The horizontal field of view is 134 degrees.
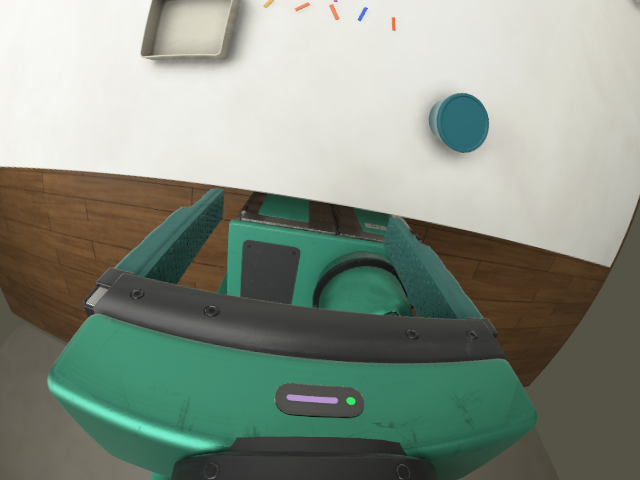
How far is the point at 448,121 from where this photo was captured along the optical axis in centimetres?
38.6

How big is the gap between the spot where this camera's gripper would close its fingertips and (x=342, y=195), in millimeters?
311

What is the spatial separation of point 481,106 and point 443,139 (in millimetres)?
98

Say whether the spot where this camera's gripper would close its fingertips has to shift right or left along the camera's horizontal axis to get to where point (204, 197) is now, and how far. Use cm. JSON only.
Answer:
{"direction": "left", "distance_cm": 6.8}

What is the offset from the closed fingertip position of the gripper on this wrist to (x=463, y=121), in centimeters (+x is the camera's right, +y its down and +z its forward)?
(25.1, -18.1, 17.8)

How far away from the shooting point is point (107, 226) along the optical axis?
1263 millimetres

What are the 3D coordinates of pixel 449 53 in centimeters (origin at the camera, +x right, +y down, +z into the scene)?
(24.0, -34.5, 38.3)

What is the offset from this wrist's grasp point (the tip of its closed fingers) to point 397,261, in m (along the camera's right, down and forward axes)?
(0.063, 0.032, -0.026)

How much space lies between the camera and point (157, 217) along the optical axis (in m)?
1.259

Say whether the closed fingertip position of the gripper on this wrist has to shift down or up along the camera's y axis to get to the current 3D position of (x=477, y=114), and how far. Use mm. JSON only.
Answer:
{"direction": "up", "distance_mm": 197}

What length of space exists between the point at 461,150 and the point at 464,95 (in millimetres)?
96

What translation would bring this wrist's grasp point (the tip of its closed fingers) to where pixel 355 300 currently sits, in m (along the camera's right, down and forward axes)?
(0.066, 0.112, 0.211)

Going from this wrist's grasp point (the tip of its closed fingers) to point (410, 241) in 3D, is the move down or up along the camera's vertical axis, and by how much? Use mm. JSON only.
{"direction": "down", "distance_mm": 19}

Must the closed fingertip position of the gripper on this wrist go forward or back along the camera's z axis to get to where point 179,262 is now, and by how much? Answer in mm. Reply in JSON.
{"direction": "back", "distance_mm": 82}

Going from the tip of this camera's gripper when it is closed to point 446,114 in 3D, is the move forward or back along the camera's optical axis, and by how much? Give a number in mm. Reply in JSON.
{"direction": "forward", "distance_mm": 173}

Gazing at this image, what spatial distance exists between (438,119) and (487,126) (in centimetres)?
10.0

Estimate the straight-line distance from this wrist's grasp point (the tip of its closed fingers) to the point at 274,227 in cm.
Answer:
27.8

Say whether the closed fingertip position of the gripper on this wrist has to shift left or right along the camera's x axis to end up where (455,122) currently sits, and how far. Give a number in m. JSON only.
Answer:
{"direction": "right", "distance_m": 0.235}

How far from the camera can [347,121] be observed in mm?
445

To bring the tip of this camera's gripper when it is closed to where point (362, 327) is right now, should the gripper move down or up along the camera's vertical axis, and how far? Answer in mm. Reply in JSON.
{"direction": "down", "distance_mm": 43}
